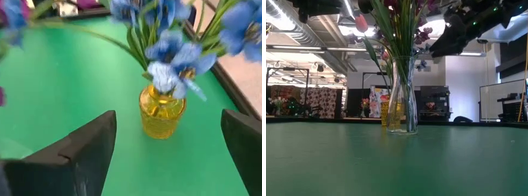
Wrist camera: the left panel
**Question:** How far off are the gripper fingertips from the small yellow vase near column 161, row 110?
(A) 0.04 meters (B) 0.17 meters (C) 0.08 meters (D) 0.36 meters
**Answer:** B

